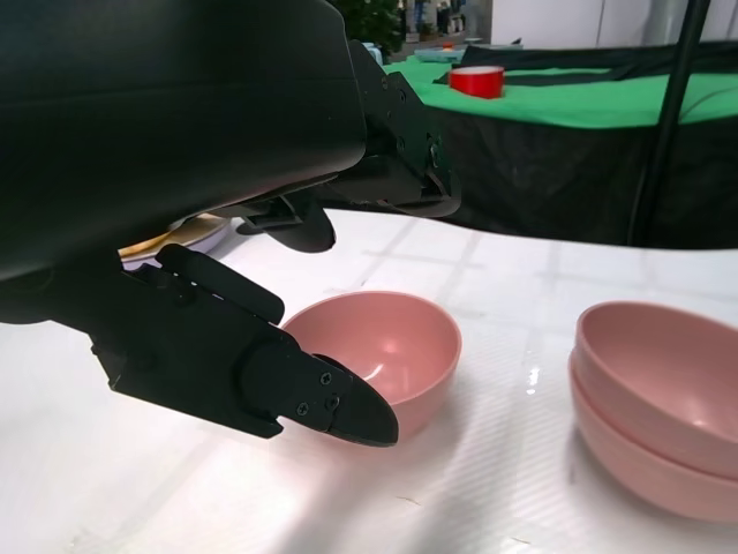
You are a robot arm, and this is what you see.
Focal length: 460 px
At which pixel can you see a bowl, and how far away, in m?
Answer:
(388, 346), 0.324 m
what is distance of the spot at pixel (28, 510) to the camera
Tell me briefly.
Answer:
0.243 m or so.
Give me the range from the camera to the spot at pixel (510, 429). Answer in a sentence.
Answer:
The depth is 0.271 m.
